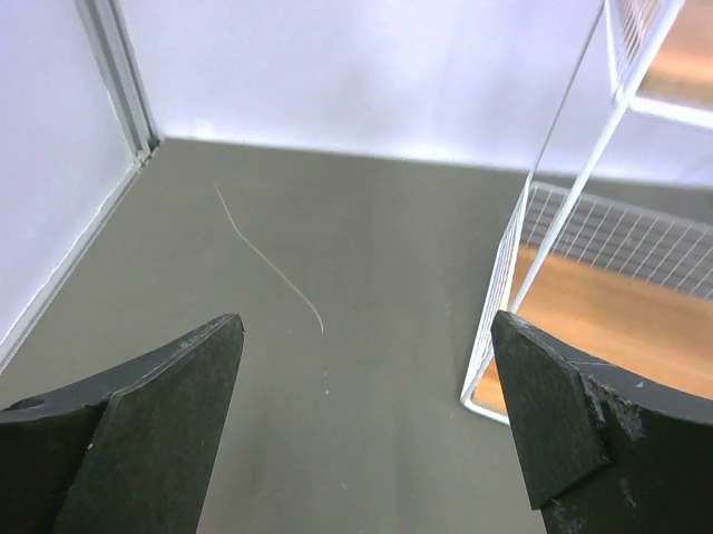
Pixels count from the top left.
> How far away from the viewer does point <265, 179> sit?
Approximately 0.513 m
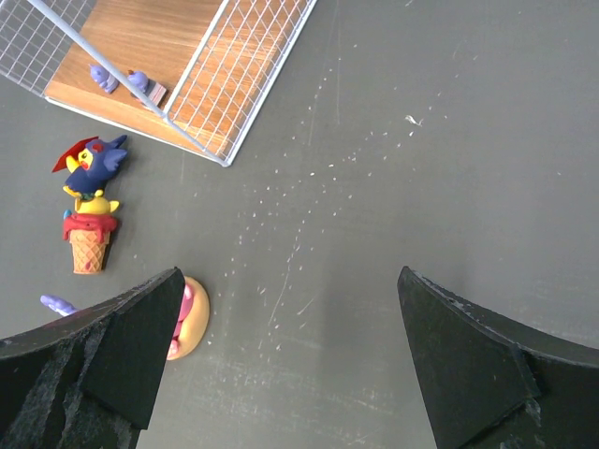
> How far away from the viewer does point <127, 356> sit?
Approximately 0.101 m
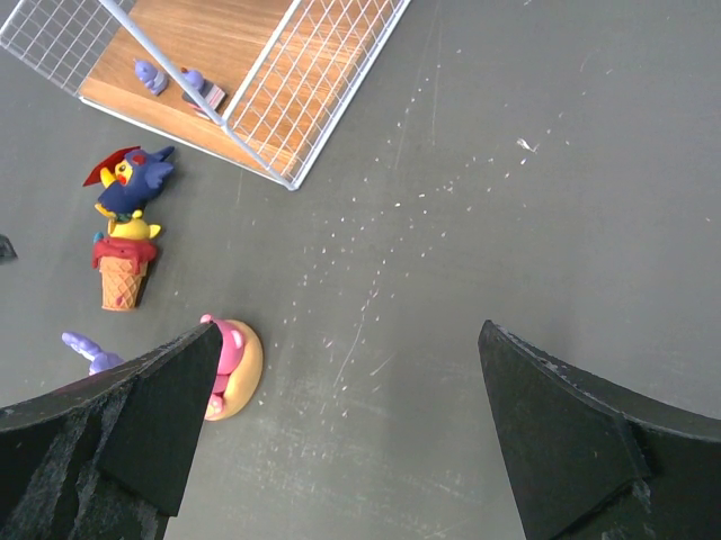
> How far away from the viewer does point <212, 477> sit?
Approximately 0.270 m
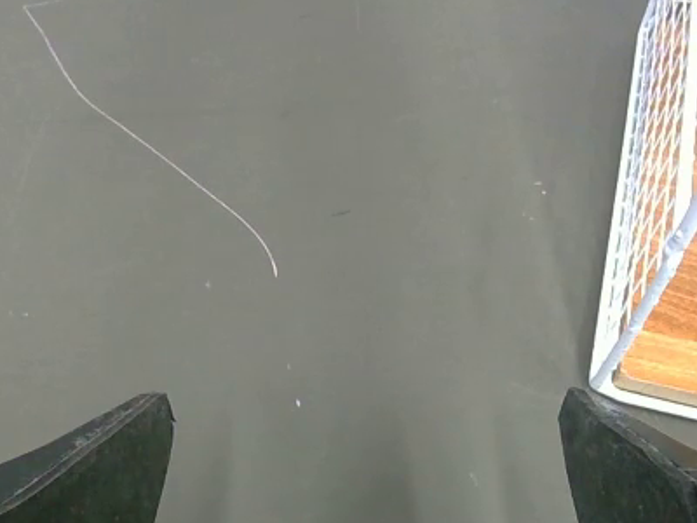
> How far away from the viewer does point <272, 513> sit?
Approximately 0.215 m
